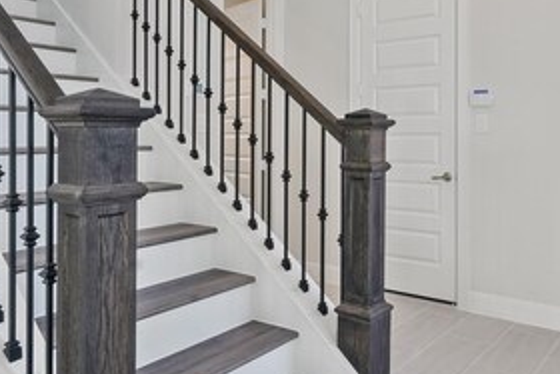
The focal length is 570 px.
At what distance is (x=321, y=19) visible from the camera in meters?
4.31

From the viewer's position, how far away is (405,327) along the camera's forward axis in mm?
3486

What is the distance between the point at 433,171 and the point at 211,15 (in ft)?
6.22

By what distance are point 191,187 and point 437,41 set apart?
2006mm

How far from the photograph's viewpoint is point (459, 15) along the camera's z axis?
3552 mm

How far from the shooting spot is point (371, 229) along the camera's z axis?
7.04 ft

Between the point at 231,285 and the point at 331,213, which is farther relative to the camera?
the point at 331,213

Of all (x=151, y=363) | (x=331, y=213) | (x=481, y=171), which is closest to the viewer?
(x=151, y=363)

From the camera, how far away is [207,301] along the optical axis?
7.52 feet

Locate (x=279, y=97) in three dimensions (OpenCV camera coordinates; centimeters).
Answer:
(1, -77, 472)

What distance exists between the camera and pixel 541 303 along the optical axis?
11.1 feet

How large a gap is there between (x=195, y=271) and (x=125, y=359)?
1.14m

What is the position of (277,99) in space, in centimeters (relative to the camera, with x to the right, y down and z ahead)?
(0, -75, 475)

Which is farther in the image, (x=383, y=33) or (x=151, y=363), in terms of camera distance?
(x=383, y=33)

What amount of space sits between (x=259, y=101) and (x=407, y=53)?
5.29 feet

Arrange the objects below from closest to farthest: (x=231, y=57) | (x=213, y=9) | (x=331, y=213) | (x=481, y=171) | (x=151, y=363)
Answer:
(x=151, y=363)
(x=213, y=9)
(x=481, y=171)
(x=331, y=213)
(x=231, y=57)

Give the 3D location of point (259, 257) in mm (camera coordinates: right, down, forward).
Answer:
(-73, 289, 2511)

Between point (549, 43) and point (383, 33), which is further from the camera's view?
point (383, 33)

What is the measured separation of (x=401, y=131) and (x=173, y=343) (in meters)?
2.35

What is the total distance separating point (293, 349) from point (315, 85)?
2517mm

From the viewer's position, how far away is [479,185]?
3.59 m

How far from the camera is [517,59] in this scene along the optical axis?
10.9ft

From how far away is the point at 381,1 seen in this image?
3963mm
